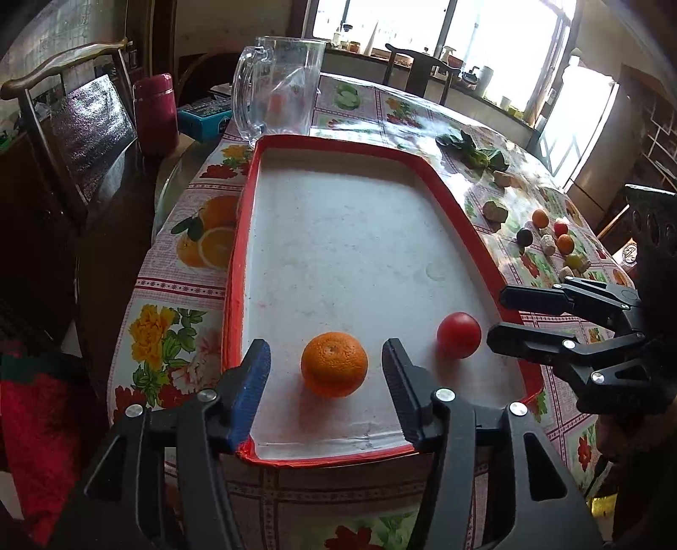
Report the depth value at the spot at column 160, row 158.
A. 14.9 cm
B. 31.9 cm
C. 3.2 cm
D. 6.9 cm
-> B
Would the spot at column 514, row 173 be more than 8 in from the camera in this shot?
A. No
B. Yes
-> B
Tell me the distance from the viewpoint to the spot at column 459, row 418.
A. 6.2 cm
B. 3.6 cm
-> A
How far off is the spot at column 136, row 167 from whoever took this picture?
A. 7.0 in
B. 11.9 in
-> B
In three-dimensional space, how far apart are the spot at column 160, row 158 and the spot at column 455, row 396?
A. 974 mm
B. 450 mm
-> B
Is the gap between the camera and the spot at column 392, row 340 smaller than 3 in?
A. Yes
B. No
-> B
